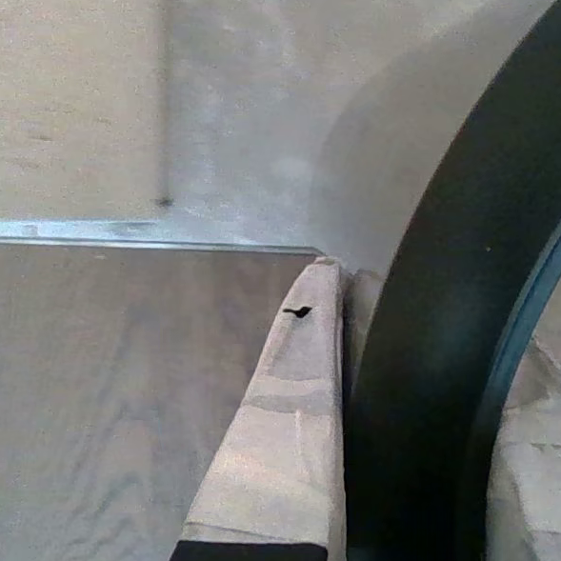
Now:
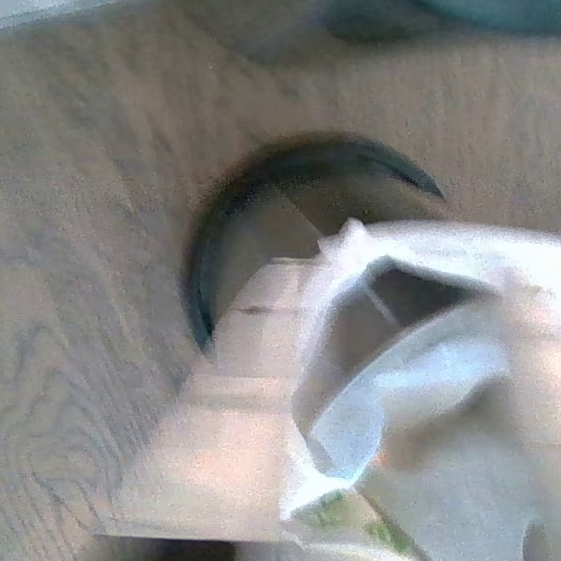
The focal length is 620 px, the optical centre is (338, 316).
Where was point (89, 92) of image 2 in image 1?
[246, 311]
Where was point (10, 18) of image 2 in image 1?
[211, 245]
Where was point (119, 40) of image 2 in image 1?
[284, 280]
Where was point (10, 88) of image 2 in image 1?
[189, 291]
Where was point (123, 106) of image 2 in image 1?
[268, 327]
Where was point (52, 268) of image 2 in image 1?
[163, 435]
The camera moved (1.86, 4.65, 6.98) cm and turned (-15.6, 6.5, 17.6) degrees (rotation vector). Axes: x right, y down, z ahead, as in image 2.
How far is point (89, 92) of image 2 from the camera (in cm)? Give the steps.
Same point in image 1: (246, 311)
Lens distortion: small
Corrected for the turn = (246, 311) rotated by (15.6, -6.5, -17.6) degrees = (145, 180)
Shift in y = 180 - 92 = 88 px
Pixels from centre = 180 - 316 = -136 px
Depth = (focal length * move down - pixels from centre * move ahead) / shift = (620 * 4.65 - (-136) * 6.98) / 88 = (2883 - (-949.28)) / 88 = 3832.28 / 88 = 43.5 cm
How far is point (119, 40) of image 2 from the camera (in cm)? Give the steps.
Same point in image 1: (284, 280)
Lens distortion: small
Corrected for the turn = (284, 280) rotated by (15.6, -6.5, -17.6) degrees = (172, 135)
Shift in y = 135 - 40 = 95 px
Pixels from centre = 135 - 316 = -181 px
Depth = (focal length * move down - pixels from centre * move ahead) / shift = (620 * 4.65 - (-181) * 6.98) / 95 = (2883 - (-1263.38)) / 95 = 4146.38 / 95 = 43.6 cm
